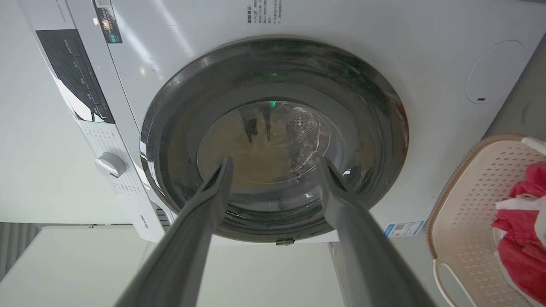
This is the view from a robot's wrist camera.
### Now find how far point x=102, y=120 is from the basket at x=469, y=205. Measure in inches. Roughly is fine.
29 inches.

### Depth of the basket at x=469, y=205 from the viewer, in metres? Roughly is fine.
0.40 metres.

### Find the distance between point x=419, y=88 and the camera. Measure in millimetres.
355 millimetres.

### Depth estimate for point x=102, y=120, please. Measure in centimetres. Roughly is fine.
40 centimetres.

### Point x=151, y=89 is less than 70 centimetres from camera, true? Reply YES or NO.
YES.

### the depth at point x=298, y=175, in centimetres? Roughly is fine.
52 centimetres.

